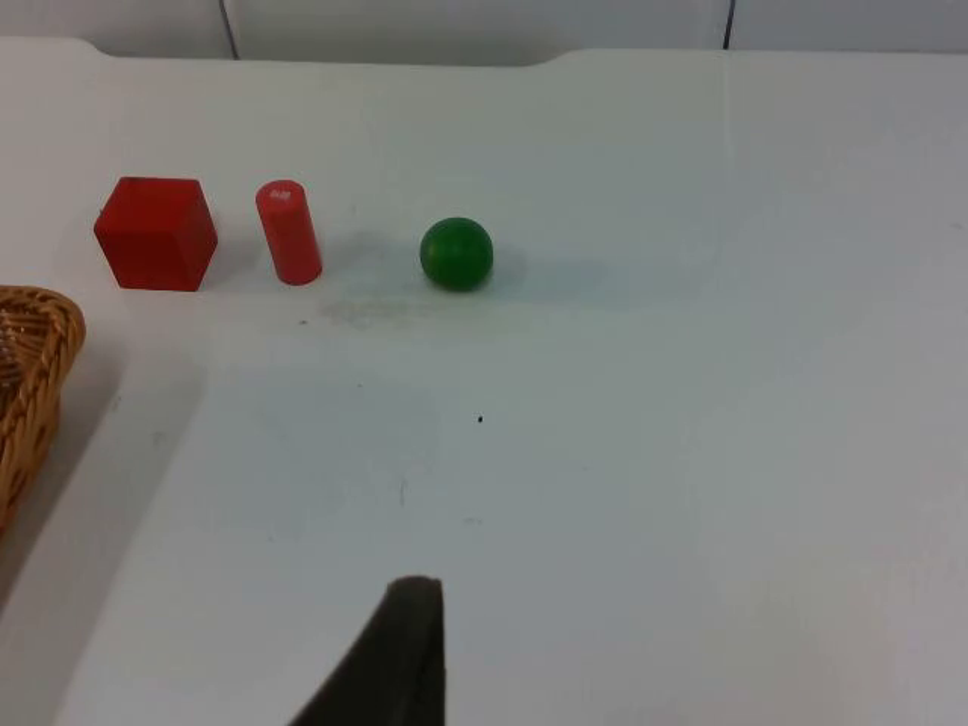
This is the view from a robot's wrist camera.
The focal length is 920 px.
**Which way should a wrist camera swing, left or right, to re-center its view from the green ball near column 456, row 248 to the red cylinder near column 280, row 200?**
Left.

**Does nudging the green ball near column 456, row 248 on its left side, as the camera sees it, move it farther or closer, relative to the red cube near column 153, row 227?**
Farther.

